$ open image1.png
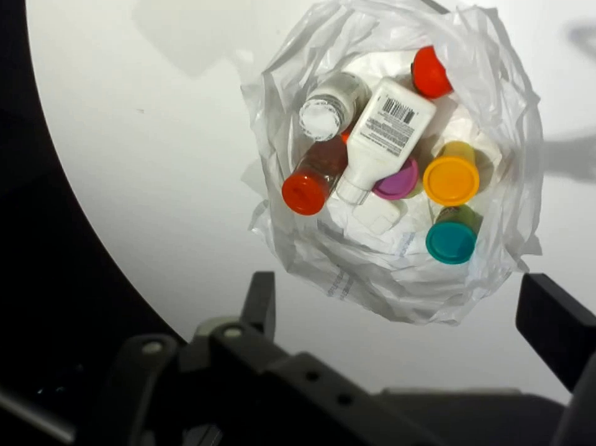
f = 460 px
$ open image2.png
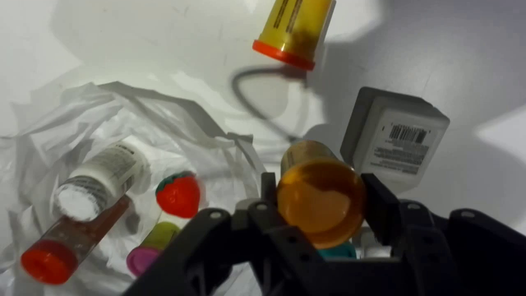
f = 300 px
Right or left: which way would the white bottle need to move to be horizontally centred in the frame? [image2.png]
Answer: right
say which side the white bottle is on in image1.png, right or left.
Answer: right
